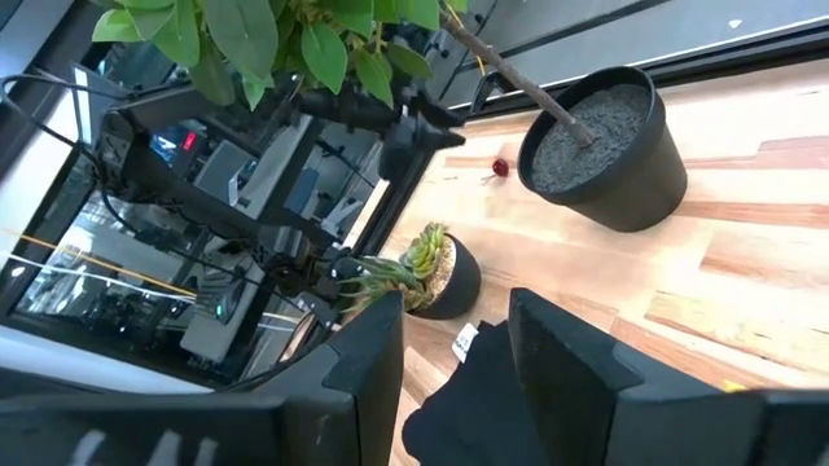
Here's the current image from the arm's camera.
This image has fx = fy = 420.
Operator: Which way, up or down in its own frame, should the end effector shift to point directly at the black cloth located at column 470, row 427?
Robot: down
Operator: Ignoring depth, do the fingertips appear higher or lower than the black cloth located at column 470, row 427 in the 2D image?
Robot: higher
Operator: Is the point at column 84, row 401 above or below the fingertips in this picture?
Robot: below
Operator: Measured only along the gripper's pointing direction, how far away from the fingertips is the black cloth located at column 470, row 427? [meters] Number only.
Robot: 0.192
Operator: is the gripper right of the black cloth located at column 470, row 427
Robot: no
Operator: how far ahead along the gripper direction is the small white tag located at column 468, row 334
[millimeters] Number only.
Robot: 294
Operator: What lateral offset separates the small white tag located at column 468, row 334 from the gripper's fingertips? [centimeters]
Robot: 3.8 to the right
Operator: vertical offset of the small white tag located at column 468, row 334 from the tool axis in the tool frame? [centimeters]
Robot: 20.8 down
